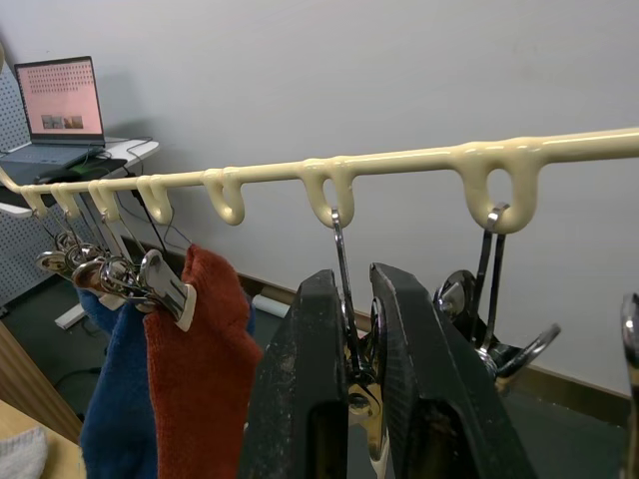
Q: Need the closer of the spot at pixel (549,49) and the spot at pixel (29,105) to the camera. Return JSON.
A: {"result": "spot at pixel (549,49)"}
Q: Which of the spot at pixel (126,152) and the spot at pixel (509,157) is at the greater distance from the camera? Return JSON.
A: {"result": "spot at pixel (126,152)"}
Q: Depth reading at the spot at pixel (528,186) (mm)? Return JSON.
A: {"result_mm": 95}
Q: How far back from the lens is the spot at pixel (412,315) (mm)? Return JSON.
A: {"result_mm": 75}
Q: Using depth, how far is the spot at pixel (29,105) from the spot at pixel (126,152) (mm)? Return JSON.
A: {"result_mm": 444}
